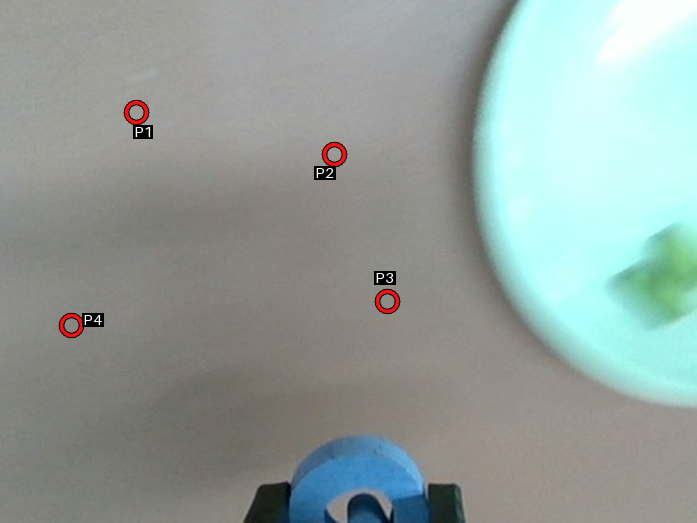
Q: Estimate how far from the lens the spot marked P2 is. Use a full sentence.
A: The camera is separated from the spot marked P2 by 25.3 centimetres.
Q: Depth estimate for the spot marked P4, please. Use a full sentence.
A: Along the camera's viewing axis, the spot marked P4 is 26.9 centimetres out.
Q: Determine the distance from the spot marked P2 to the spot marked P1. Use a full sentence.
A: The direct distance between the spot marked P2 and the spot marked P1 works out to 7.1 centimetres.
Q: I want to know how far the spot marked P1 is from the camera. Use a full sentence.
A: The spot marked P1 has a depth from the camera of 25.0 centimetres.
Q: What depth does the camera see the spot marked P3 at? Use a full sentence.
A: From where the picture was taken, the spot marked P3 is about 26.7 centimetres away.
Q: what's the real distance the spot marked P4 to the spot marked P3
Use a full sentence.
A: The spot marked P4 and the spot marked P3 are 12.1 centimetres apart.
